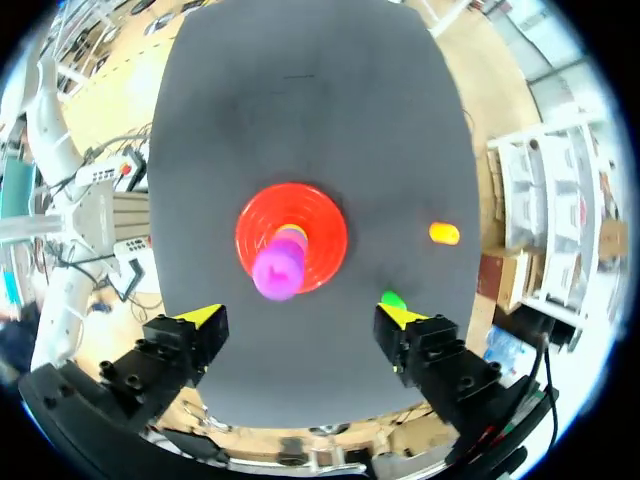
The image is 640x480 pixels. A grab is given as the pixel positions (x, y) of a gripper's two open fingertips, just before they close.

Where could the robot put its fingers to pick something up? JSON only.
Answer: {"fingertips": [[441, 253], [444, 212]]}

